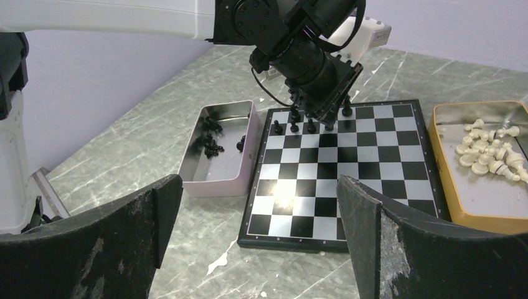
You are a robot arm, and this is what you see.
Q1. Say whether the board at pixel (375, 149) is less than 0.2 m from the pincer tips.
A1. no

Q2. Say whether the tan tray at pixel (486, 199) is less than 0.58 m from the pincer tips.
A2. yes

